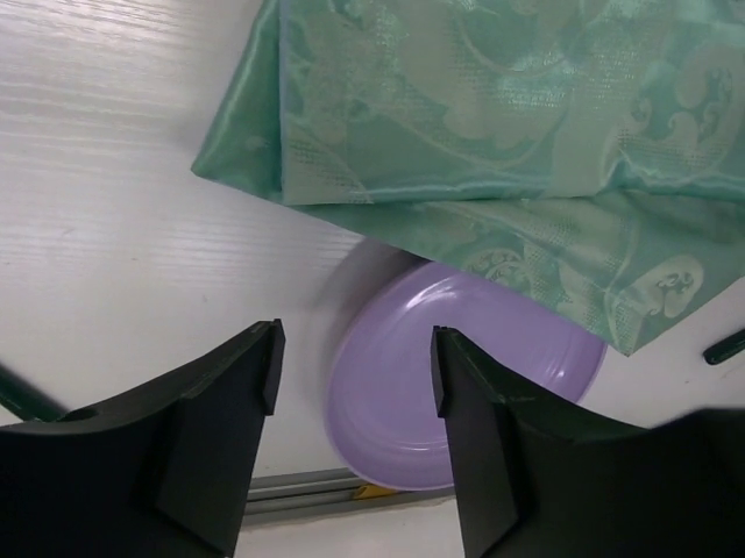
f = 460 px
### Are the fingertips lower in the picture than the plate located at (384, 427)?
No.

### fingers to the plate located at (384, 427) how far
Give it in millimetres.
I'd put it at 185mm.

